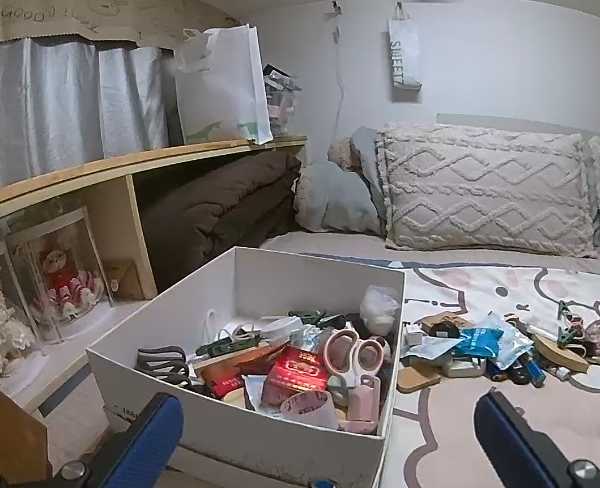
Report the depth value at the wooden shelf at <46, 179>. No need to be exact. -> 402 millimetres.
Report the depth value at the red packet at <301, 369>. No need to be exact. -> 325 millimetres.
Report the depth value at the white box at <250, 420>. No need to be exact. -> 207 millimetres.
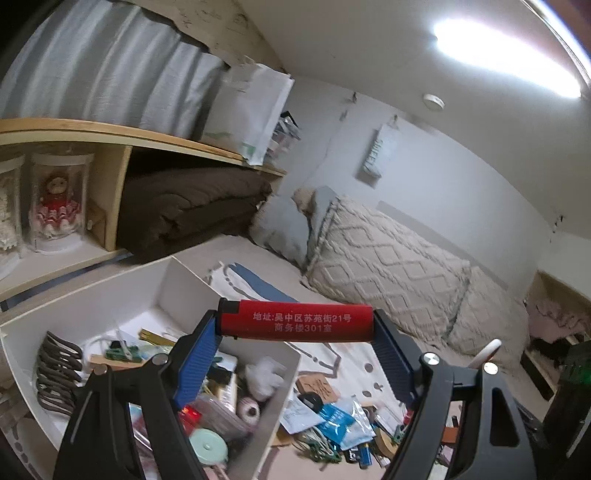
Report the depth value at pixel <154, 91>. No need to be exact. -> 525 millimetres.
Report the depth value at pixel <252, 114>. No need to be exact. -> 701 millimetres.
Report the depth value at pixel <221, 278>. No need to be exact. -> 533 millimetres.
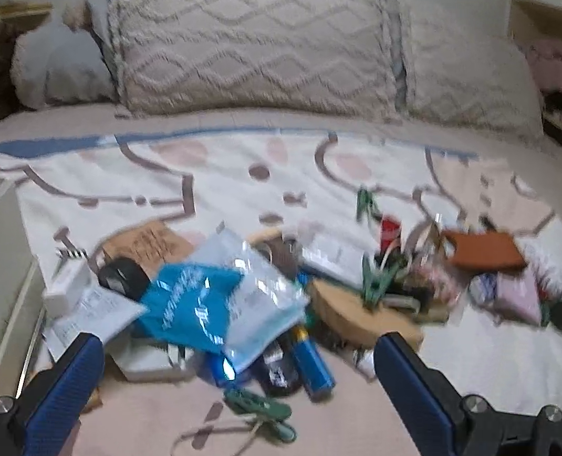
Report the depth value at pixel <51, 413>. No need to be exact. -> 57 millimetres.
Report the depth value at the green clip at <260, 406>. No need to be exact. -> 168 millimetres.
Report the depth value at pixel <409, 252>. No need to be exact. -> 277 millimetres.
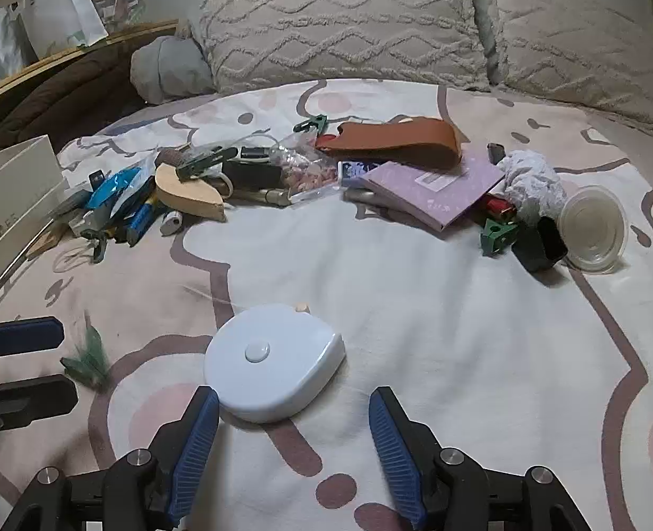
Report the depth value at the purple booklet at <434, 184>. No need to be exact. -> 199 millimetres.
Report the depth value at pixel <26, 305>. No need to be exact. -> 193 millimetres.
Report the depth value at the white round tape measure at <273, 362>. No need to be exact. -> 119 millimetres.
